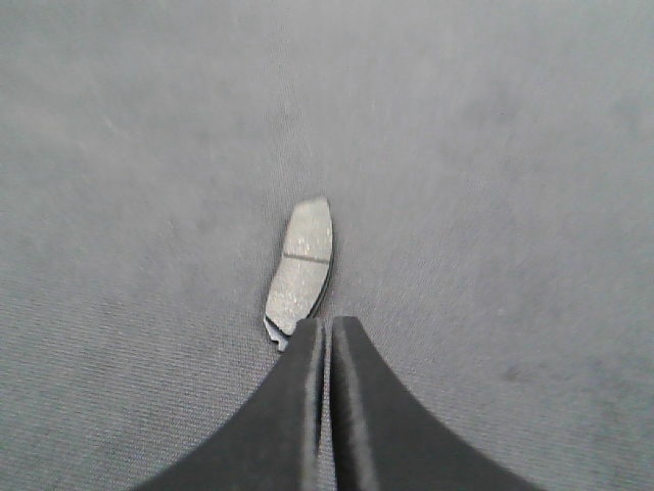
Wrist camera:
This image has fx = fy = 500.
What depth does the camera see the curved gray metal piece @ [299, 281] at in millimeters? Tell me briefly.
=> From the viewpoint of this photo, the curved gray metal piece @ [299, 281] is 333 mm away.
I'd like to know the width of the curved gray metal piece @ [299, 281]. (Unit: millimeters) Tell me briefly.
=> The estimated width of the curved gray metal piece @ [299, 281] is 35 mm.
